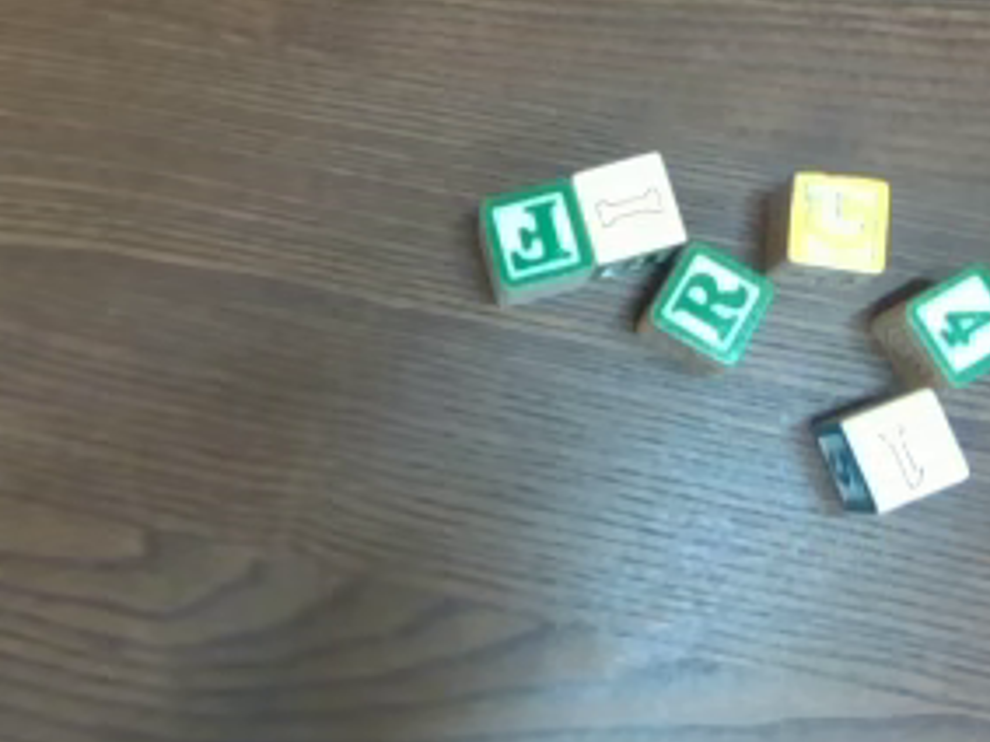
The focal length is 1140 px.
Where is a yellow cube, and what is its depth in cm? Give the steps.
Pixel: (830, 208)
Opposite edges: (771, 224), (886, 224)
Size in pixels = 886 - 771 = 115 px
Real size ≈ 3.5 cm
Distance from the camera = focal length · real size / size in pixels = 1140 · 3.5 / 115 = 34.7 cm
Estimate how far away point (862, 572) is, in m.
0.36
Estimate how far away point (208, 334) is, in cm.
38.2
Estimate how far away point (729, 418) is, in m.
0.38
